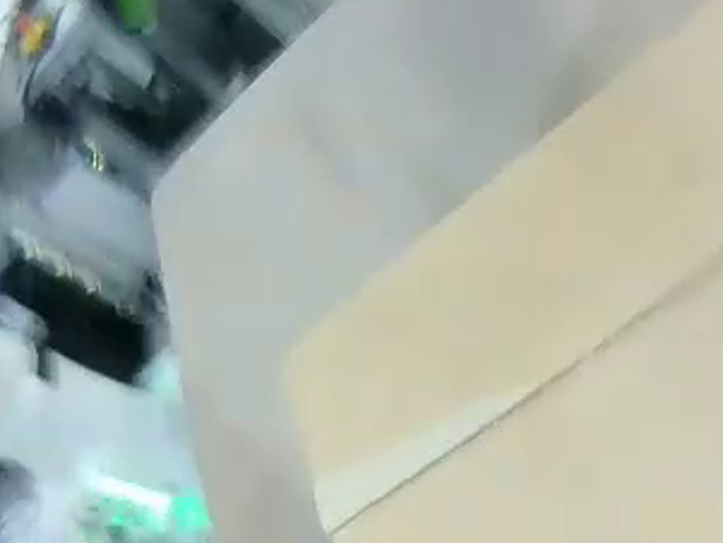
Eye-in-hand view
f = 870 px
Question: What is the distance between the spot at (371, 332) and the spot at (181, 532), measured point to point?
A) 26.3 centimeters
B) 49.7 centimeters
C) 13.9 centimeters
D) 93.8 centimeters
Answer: B)

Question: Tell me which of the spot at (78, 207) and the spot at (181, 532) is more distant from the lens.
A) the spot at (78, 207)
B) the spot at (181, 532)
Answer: A)

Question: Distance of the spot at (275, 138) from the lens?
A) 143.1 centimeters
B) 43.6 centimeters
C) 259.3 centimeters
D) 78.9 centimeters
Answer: D)

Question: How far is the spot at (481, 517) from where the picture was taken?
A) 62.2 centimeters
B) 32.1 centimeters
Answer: B)

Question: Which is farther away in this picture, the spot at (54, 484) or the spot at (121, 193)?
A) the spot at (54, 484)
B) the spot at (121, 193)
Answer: B)

